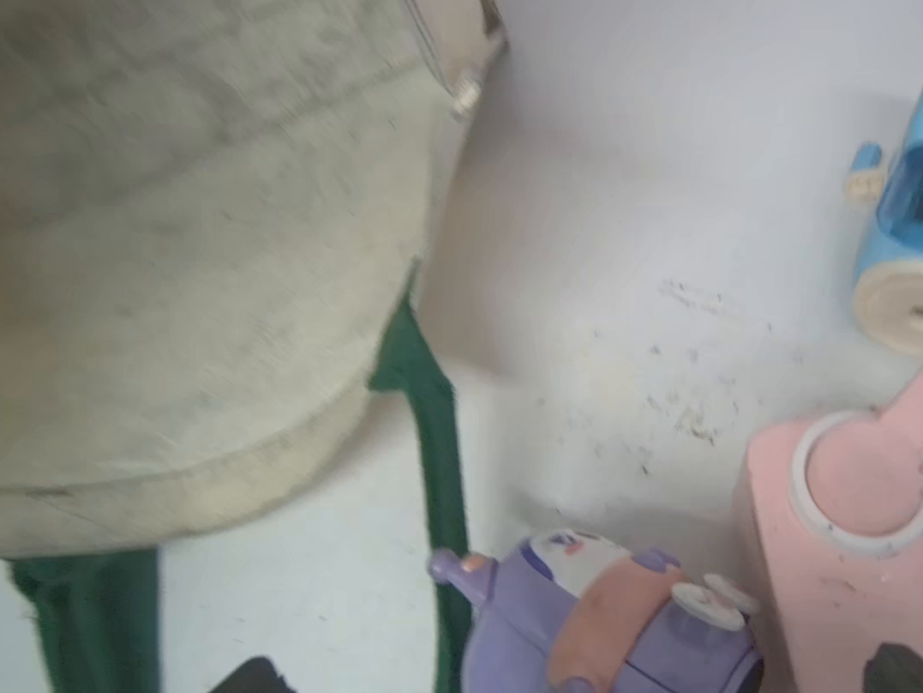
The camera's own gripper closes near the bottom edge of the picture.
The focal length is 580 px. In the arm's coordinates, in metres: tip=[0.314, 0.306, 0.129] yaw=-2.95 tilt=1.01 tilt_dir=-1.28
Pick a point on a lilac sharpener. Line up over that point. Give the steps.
Lilac sharpener: at (602, 676)
Where the gripper would land: (561, 686)
Offset right in the image: about 0.010 m
Offset up in the image: about 0.002 m
Image right, in the arm's axes = (cos(yaw), sin(yaw)) = (cos(-2.95), sin(-2.95)) = (-0.982, -0.190)
Image up, in the arm's axes = (-sin(yaw), cos(yaw)) = (0.190, -0.982)
Move = offset right * image right + offset up * image up = 0.010 * (-0.982, -0.190) + 0.002 * (0.190, -0.982) = (-0.009, -0.004) m
Target = tip + move = (0.314, 0.306) + (-0.009, -0.004) = (0.305, 0.302) m
Length of the move = sqrt((-0.009)^2 + (-0.004)^2) = 0.010 m
Lined up before moving (within 0.02 m)? 0.010 < 0.02, so yes
